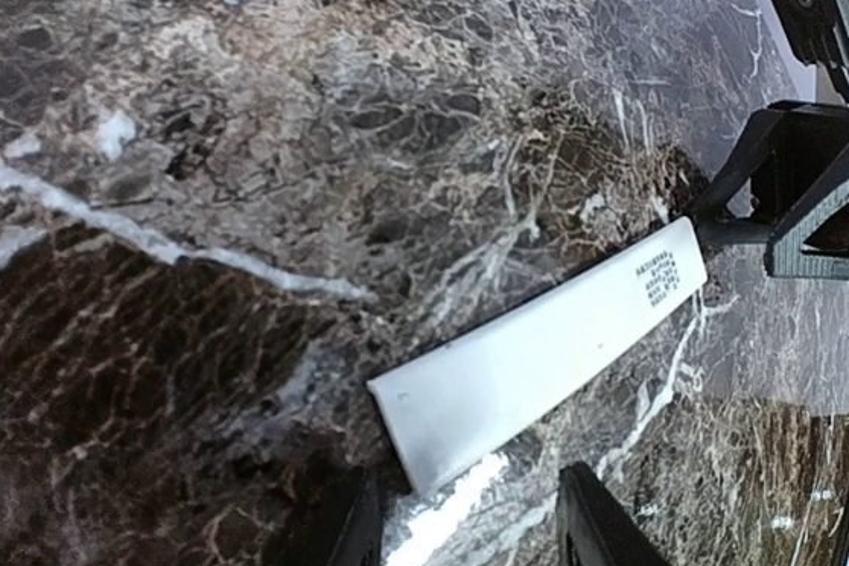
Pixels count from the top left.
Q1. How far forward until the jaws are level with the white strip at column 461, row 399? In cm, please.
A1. ~2.3cm

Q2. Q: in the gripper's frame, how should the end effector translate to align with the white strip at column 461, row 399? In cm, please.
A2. left: 0.2cm; up: 0.2cm

